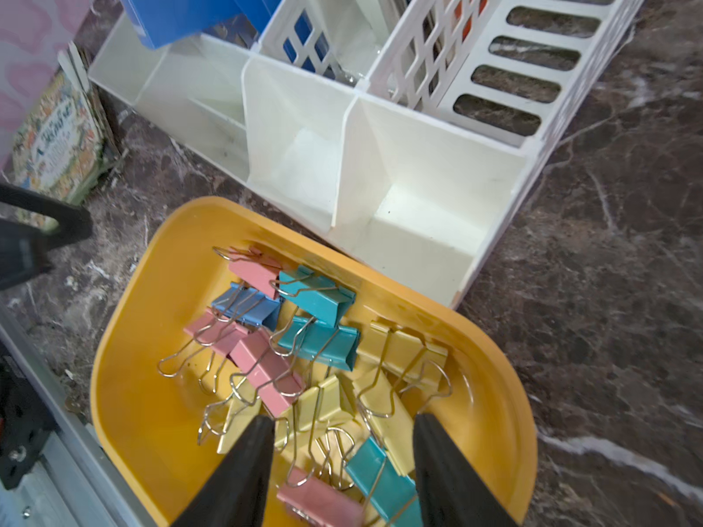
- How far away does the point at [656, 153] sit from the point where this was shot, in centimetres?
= 17.9
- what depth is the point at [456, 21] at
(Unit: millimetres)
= 189
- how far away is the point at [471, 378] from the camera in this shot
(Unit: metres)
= 0.177
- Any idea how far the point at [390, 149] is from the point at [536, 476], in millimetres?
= 187
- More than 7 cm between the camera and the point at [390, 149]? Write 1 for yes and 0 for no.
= 1
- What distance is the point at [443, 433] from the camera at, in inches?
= 3.3
